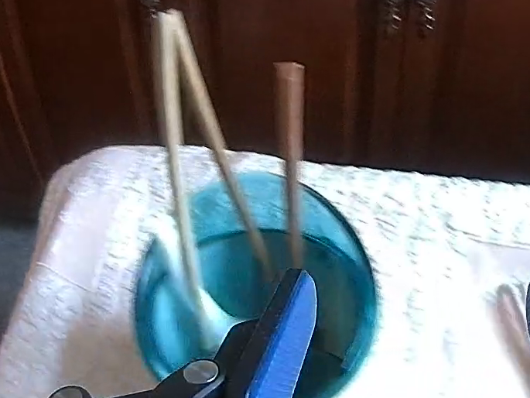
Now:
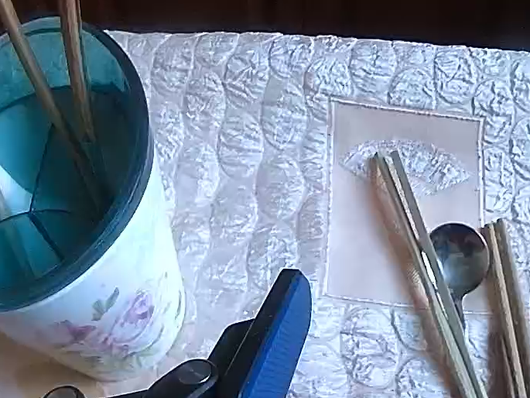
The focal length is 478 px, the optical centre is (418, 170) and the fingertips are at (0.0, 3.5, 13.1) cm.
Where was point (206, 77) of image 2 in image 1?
[359, 211]
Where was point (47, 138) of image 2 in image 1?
[253, 271]
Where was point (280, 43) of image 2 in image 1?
[423, 185]
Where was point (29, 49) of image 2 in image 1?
[241, 190]
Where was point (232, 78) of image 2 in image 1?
[383, 214]
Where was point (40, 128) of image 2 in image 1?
[242, 260]
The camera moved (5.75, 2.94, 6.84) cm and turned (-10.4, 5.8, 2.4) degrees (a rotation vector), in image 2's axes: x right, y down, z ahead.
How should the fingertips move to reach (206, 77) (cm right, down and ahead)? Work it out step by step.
Same point in image 1: (359, 211)
Lens distortion: too large to triangulate
Depth by eye ~ 28.9 cm
Right of the camera ~ -14.0 cm
Down from the camera ~ -6.2 cm
Offset = (right, down, depth) - fingertips = (-14.0, -6.2, 28.9) - (0.0, 3.5, 13.1) = (-14.0, -9.7, 15.8) cm
Would closing now pinch that exact spot? no
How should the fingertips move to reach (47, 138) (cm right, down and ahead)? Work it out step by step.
Same point in image 1: (253, 271)
Lens distortion: too large to triangulate
Depth by eye ~ 17.2 cm
Right of the camera ~ -17.2 cm
Down from the camera ~ -1.5 cm
Offset = (right, down, depth) - fingertips = (-17.2, -1.5, 17.2) - (0.0, 3.5, 13.1) = (-17.2, -5.0, 4.1) cm
Would closing now pinch that exact spot? no
